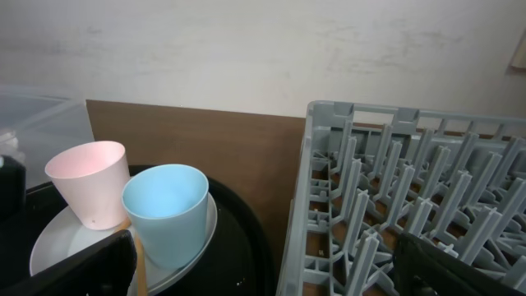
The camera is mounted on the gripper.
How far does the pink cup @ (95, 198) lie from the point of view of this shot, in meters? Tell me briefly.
The distance between the lens and the pink cup @ (95, 198) is 0.277 m.

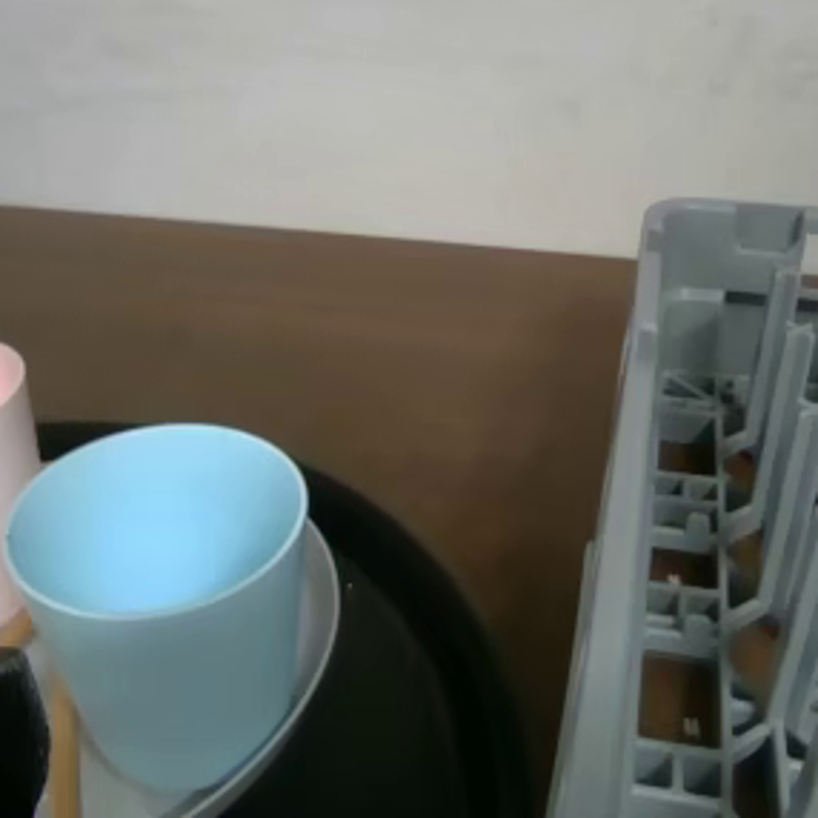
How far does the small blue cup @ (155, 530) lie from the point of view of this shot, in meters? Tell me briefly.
The distance between the lens and the small blue cup @ (155, 530) is 0.278 m.

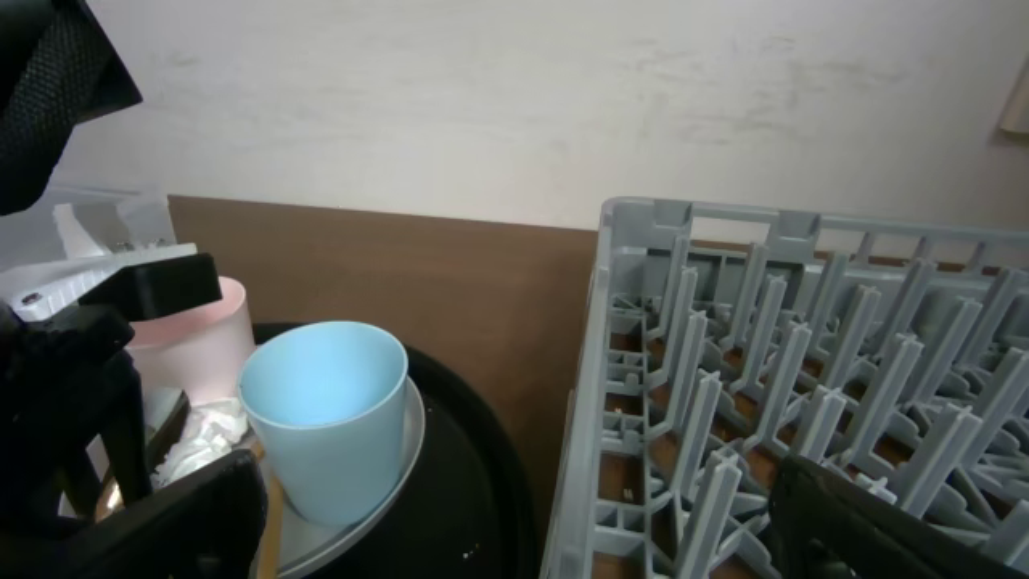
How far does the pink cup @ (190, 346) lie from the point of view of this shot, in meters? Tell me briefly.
The distance between the lens and the pink cup @ (190, 346) is 0.265 m.

